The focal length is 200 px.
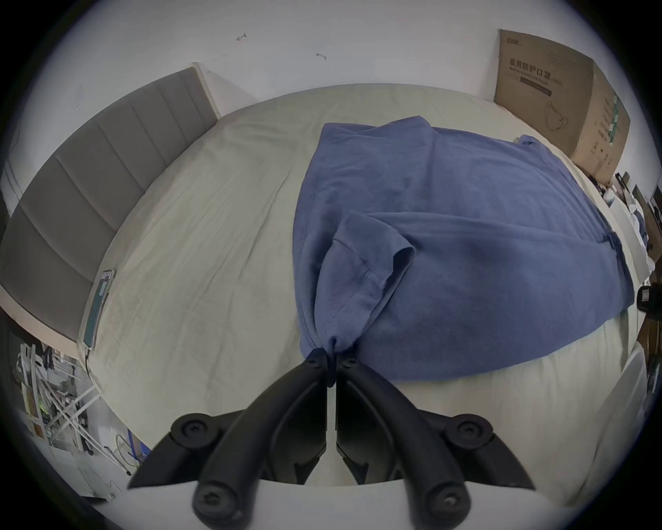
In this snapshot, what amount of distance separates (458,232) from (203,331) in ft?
0.757

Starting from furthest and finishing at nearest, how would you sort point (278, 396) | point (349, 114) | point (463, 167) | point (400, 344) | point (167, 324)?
point (349, 114), point (463, 167), point (167, 324), point (400, 344), point (278, 396)

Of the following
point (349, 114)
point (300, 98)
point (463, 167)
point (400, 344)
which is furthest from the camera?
point (300, 98)

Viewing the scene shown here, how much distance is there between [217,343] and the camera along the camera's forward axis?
13.5 centimetres

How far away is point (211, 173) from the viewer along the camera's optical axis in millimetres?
304

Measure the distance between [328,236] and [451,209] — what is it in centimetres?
12.6

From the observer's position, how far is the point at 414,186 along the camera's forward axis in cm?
18.2

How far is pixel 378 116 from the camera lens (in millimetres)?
333

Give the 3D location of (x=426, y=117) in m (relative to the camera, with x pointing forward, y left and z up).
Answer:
(0.321, -0.211, 0.331)

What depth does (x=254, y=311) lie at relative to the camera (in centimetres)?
14.6

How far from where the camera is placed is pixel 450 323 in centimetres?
10.9

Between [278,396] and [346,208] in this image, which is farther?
[346,208]

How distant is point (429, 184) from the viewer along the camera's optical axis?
18.7 cm

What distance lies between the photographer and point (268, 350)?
0.422ft

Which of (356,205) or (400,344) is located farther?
(356,205)

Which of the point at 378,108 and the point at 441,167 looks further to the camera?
the point at 378,108

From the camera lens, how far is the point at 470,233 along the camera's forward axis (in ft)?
0.439

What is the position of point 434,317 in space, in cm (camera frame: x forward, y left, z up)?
(11.3, -6.7, -3.4)

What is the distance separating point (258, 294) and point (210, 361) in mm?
71

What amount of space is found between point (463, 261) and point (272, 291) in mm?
153

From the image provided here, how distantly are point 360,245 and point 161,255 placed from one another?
27.1cm

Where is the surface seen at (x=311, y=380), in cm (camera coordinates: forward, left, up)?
(7.4, 0.8, -4.9)

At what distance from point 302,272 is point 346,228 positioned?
0.157 ft
